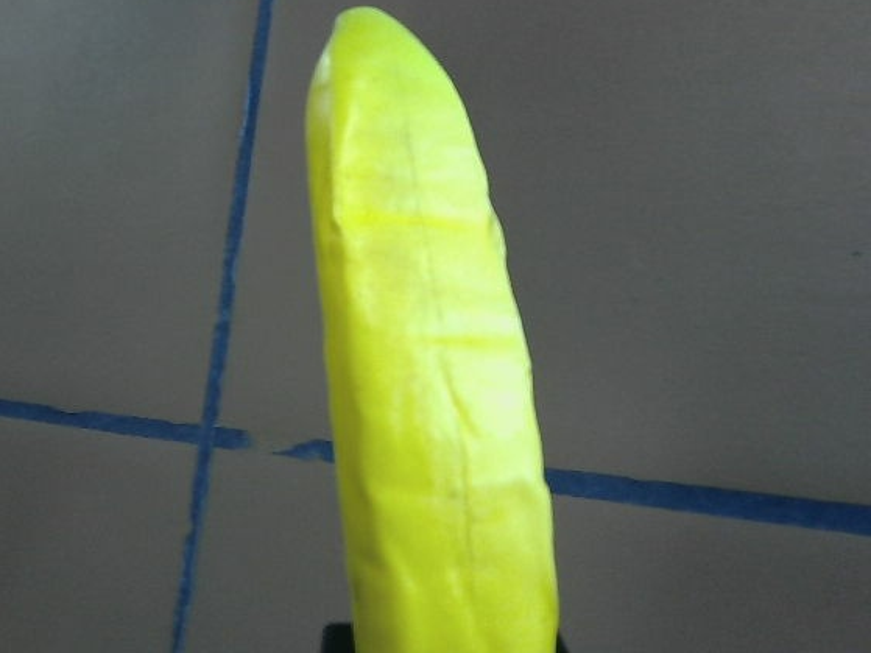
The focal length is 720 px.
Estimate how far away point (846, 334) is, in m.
0.260
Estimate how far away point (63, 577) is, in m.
0.380
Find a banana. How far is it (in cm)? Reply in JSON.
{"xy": [443, 493], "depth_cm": 10.9}
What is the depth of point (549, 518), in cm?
11.4
